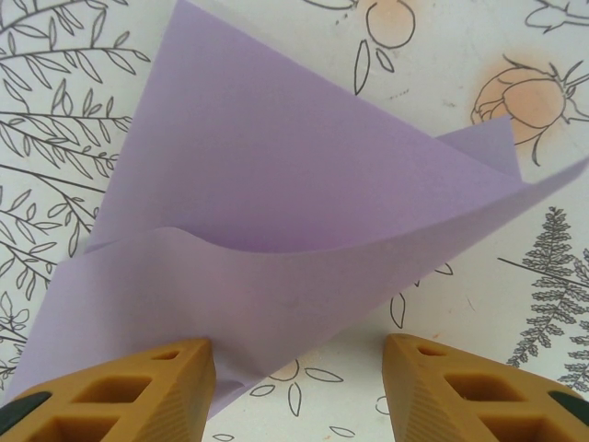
* **pixel (178, 169) depth:** 3.0 in
* **depth reading for pixel (377, 368):** 3.7 in
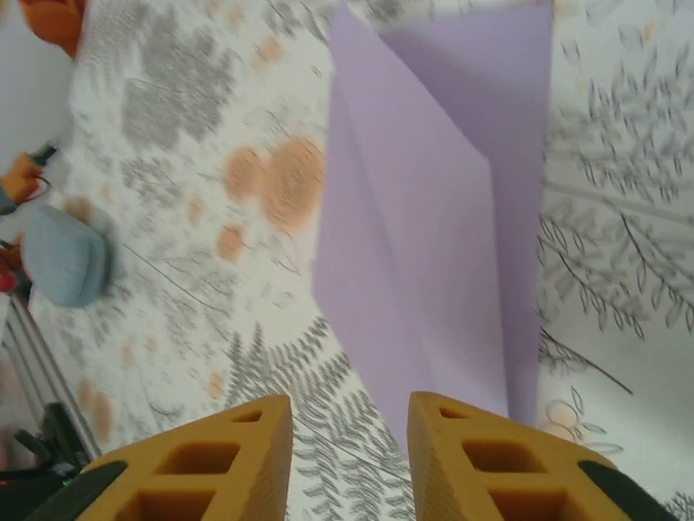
* **pixel (28, 73) depth:** 18.3 in
* **depth reading for pixel (500, 55):** 5.7 in
